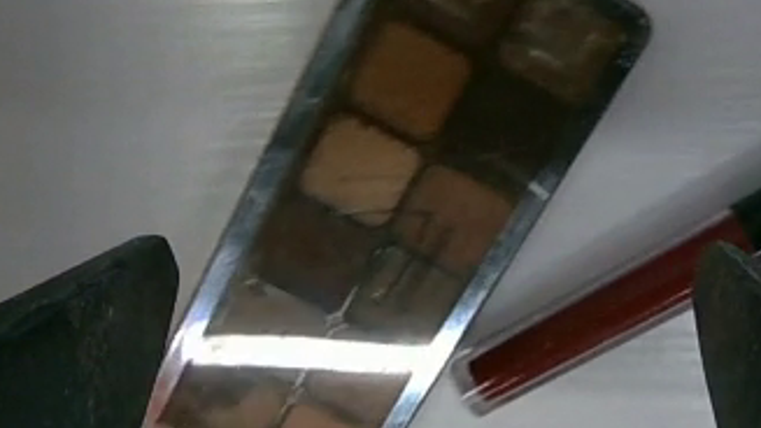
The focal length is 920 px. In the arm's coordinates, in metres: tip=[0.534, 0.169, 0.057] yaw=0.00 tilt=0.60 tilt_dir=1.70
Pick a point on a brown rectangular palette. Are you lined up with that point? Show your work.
Brown rectangular palette: at (473, 59)
Going straight down, the gripper lands at: (449, 201)
Error right in the image ≈ 0.005 m
Error up in the image ≈ 0.028 m
Image right, in the arm's axes = (cos(yaw), sin(yaw)) = (cos(0.00), sin(0.00)) = (1.000, 0.000)
Image up, in the arm's axes = (-sin(yaw), cos(yaw)) = (0.000, 1.000)
Move = error right × image right + error up × image up = 0.005 × (1.000, 0.000) + 0.028 × (0.000, 1.000) = (0.005, 0.028) m
New position = tip + move = (0.534, 0.169) + (0.005, 0.028) = (0.539, 0.197) m
Distance to move = √(0.005² + 0.028²) = 0.028 m
Lined up (within 0.02 m)? 0.028 ≥ 0.02, so no
